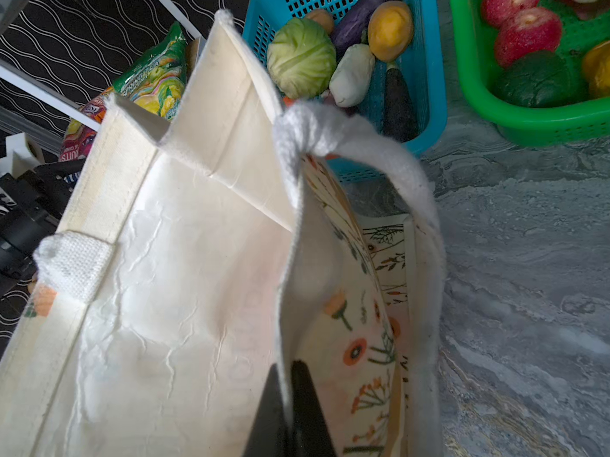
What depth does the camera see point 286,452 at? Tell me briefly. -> Maybe 70 millimeters.
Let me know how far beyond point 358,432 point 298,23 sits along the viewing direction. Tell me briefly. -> By about 265 millimeters.
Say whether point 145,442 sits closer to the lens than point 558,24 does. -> Yes
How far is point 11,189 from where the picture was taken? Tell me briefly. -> Maybe 260 millimeters.
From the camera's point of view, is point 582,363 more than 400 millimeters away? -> No
